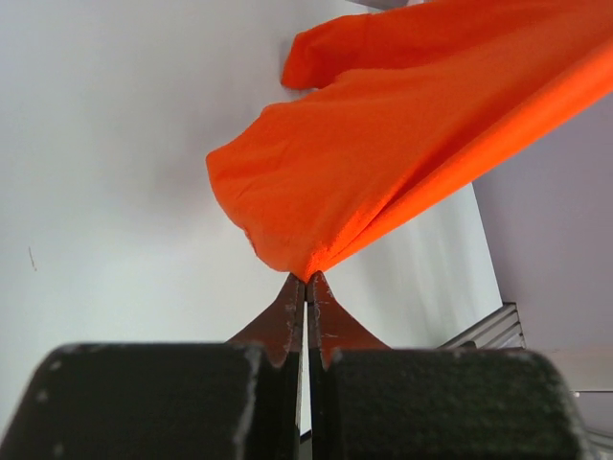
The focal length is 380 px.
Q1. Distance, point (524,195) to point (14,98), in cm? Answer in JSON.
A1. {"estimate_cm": 92.7}

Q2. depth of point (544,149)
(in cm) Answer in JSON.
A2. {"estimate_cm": 80.2}

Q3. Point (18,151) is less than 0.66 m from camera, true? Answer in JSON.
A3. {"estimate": true}

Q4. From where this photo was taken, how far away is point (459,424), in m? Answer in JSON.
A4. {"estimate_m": 0.030}

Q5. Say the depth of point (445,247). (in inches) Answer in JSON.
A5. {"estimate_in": 31.2}

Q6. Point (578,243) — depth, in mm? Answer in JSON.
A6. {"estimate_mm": 785}

